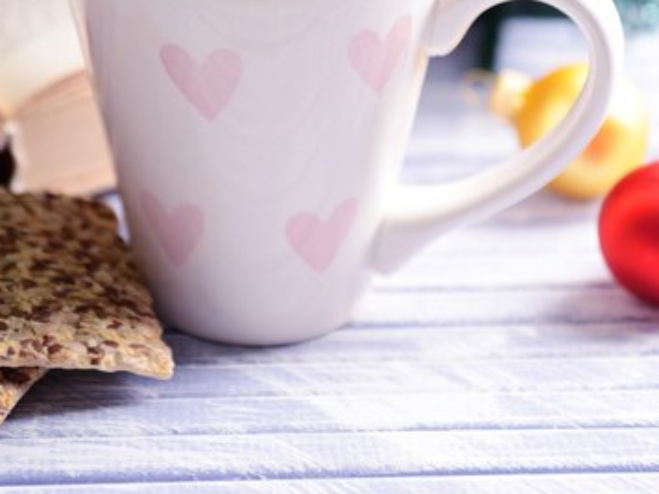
At what distance from the camera does the white ceramic mug appear in centimetres?
Measured from the camera, the white ceramic mug is 53 centimeters away.
Could you check if the mug handle is closer to the camera than 100 centimeters? Reply YES or NO.
YES
How far off is the christmas tree ornament at (554, 107) from whoever took this picture in centimetres?
The camera is separated from the christmas tree ornament at (554, 107) by 63 centimeters.
